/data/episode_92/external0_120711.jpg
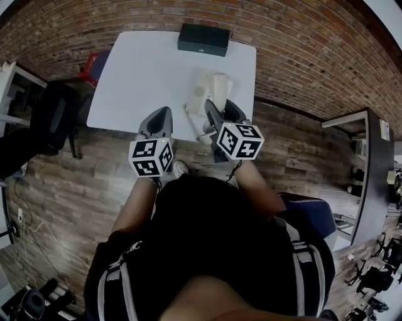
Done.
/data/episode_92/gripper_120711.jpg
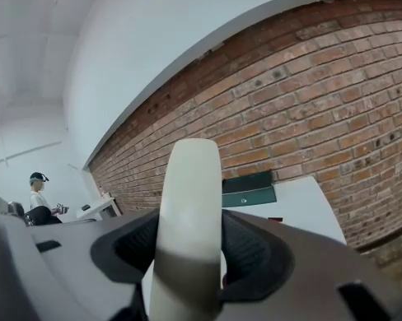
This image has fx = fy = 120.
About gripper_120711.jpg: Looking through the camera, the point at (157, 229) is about 8.6 cm away.
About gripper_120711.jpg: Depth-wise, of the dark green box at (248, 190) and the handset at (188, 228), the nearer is the handset.
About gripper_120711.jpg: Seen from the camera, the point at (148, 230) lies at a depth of 7.4 cm.
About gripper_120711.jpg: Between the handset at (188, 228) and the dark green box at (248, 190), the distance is 44.5 cm.
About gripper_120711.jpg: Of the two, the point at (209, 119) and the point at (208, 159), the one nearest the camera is the point at (208, 159).
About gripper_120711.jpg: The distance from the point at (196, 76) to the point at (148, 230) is 66.3 cm.
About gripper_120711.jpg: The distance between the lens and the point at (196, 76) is 54.2 cm.
